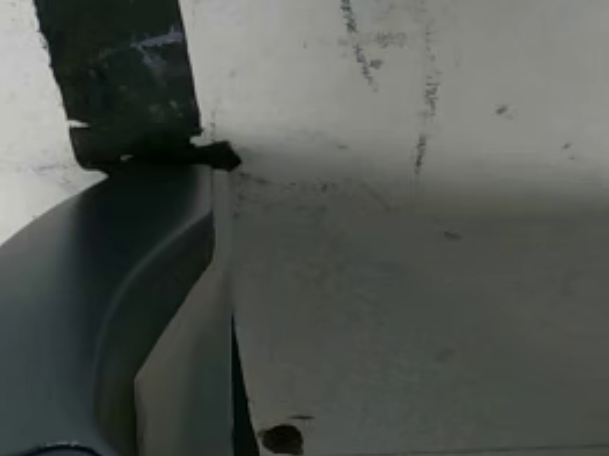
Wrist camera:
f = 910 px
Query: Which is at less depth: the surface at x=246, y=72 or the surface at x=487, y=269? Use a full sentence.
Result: The nearer to the camera, of the surface at x=246, y=72 and the surface at x=487, y=269, is the surface at x=246, y=72.
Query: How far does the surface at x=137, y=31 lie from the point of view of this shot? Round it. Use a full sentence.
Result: The camera is separated from the surface at x=137, y=31 by 12 cm.
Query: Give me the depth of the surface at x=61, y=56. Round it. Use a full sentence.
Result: From the lens, the surface at x=61, y=56 is about 12 cm away.
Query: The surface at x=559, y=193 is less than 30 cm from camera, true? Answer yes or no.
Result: Yes.
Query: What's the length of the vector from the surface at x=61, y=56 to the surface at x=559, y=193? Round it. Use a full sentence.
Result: Between the surface at x=61, y=56 and the surface at x=559, y=193, the distance is 7 cm.
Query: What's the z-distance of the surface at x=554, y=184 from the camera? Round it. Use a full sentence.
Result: The surface at x=554, y=184 is at a depth of 14 cm.
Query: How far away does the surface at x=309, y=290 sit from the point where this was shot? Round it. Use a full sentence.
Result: From the lens, the surface at x=309, y=290 is about 15 cm away.
